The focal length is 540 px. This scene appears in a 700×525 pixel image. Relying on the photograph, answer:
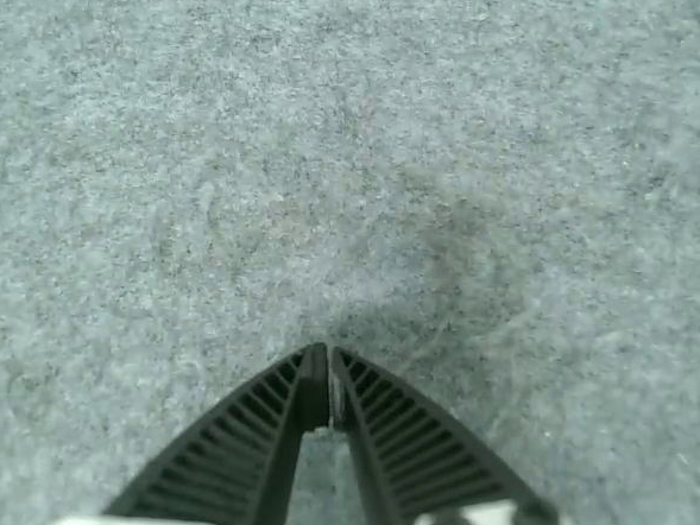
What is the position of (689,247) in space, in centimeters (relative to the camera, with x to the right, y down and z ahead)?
(11.7, -0.5, 18.4)

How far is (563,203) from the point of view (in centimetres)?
18.9

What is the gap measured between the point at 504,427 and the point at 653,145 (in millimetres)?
123

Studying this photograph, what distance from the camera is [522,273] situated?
177 millimetres

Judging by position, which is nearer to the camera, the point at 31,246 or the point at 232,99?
the point at 31,246

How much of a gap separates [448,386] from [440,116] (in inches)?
4.02

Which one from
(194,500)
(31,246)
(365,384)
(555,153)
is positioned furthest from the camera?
(555,153)

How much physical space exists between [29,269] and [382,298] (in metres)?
0.113

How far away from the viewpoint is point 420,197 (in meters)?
0.188

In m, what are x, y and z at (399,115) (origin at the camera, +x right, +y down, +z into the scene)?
(0.019, -0.056, 0.203)

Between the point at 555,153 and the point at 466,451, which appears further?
the point at 555,153

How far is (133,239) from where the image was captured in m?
0.178

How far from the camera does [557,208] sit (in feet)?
0.618

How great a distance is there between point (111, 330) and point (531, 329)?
131mm

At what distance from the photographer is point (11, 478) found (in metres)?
0.147

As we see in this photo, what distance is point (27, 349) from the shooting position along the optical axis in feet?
0.530

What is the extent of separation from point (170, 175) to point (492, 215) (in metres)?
0.113

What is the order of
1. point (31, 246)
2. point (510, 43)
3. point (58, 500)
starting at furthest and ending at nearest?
point (510, 43)
point (31, 246)
point (58, 500)

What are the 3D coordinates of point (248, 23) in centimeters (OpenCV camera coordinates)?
(-4.1, -9.7, 22.0)

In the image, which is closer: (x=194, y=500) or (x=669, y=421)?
(x=194, y=500)

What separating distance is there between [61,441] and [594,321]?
16.4 centimetres

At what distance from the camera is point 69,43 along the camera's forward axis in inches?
8.36

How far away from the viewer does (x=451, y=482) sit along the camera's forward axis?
0.275 feet
